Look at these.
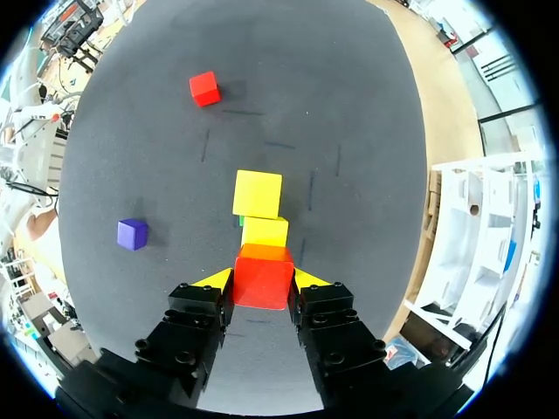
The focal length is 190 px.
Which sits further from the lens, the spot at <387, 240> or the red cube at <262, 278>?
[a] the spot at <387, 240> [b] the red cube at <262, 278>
a
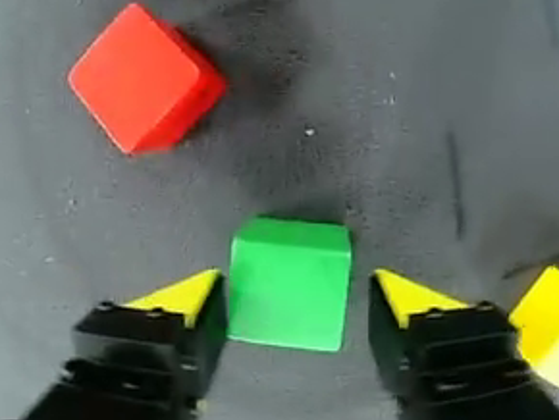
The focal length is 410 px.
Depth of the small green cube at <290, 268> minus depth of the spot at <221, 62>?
-23 millimetres
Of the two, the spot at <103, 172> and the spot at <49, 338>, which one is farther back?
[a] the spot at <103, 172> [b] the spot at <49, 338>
b
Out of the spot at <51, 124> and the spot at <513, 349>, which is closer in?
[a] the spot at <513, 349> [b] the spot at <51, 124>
a
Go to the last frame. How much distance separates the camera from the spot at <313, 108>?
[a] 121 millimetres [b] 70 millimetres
a
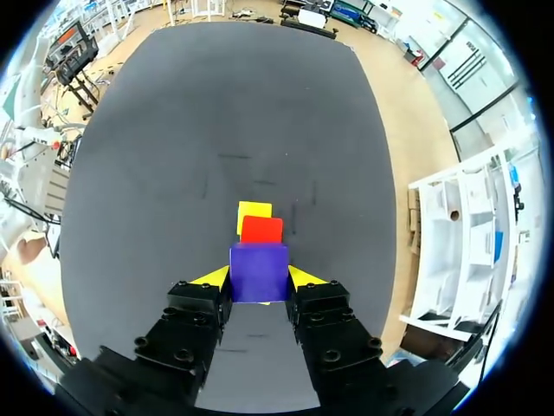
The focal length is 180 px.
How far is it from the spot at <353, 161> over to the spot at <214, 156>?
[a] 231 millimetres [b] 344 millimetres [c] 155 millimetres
a
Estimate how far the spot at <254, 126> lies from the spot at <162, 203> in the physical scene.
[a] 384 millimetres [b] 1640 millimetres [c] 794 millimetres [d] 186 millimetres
d
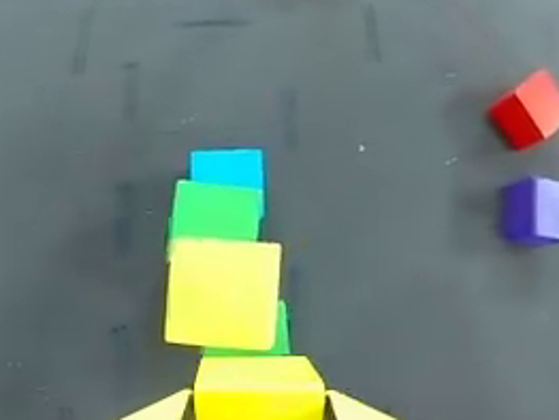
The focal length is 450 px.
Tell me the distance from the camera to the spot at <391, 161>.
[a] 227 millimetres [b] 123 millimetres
a
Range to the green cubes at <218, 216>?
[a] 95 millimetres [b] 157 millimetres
b
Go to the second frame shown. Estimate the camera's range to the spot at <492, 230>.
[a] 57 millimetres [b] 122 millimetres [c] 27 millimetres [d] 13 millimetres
b
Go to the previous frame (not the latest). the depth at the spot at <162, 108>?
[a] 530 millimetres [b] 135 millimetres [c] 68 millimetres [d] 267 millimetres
d
